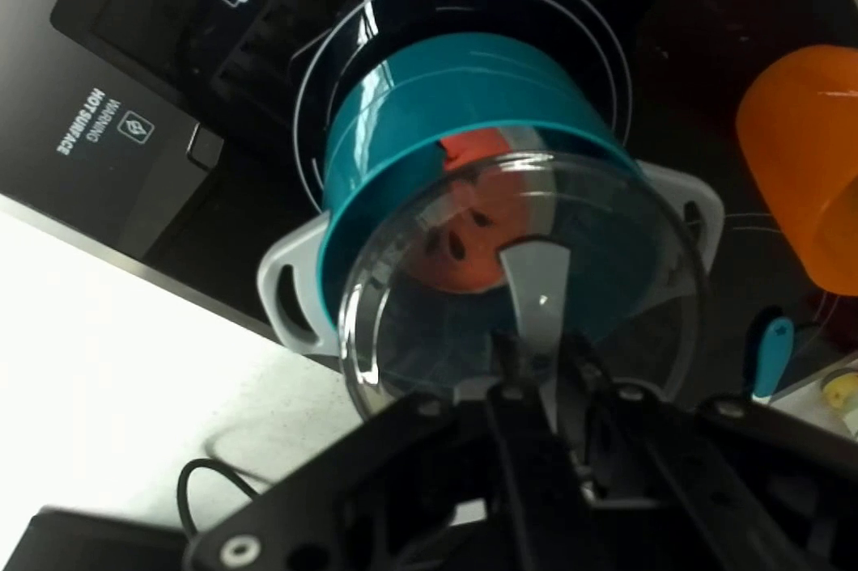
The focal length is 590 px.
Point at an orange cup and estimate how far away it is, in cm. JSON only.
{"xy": [818, 145], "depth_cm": 20.4}
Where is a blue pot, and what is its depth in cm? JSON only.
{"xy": [464, 90], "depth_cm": 17.4}
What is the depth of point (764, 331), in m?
0.368
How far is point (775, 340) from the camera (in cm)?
37.1
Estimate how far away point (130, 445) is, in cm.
39.1
